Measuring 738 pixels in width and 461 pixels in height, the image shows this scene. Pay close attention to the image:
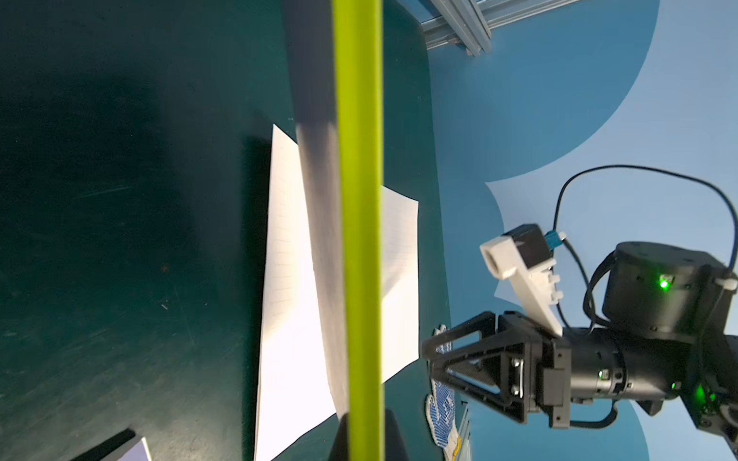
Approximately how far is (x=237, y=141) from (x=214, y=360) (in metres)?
0.123

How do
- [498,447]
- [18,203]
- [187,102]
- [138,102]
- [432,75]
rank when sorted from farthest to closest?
[498,447] > [432,75] > [187,102] > [138,102] > [18,203]

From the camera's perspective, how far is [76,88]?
0.133m

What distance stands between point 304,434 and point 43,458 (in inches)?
6.37

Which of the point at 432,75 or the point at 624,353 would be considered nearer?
the point at 624,353

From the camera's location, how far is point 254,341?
21.1 centimetres

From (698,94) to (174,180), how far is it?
661 millimetres

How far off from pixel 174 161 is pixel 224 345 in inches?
4.00

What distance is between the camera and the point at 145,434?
0.154 metres

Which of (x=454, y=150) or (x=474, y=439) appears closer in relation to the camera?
(x=454, y=150)

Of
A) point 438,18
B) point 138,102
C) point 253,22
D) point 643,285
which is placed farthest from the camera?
point 438,18

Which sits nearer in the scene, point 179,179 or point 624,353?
point 179,179

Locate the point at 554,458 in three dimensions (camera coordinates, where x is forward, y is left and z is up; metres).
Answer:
(0.678, -0.386, -0.443)

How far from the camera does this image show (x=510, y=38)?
0.538 meters

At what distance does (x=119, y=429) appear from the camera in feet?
0.473

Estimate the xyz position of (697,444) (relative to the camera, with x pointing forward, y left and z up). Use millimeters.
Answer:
(564, -569, -344)

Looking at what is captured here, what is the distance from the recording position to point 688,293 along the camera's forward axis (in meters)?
0.240

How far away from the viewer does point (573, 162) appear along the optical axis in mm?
542

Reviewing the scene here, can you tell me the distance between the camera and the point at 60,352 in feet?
0.418

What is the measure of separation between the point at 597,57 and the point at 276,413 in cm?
61.9

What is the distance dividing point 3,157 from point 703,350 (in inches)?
16.42

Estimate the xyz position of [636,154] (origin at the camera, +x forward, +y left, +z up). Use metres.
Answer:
(0.505, -0.417, 0.112)

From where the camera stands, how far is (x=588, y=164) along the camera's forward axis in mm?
534
